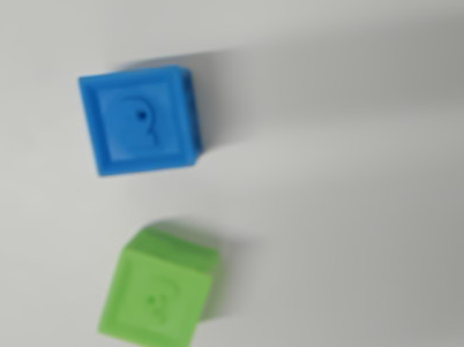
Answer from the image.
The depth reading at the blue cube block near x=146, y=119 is 32 centimetres.
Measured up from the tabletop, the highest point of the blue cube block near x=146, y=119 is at 5 centimetres.
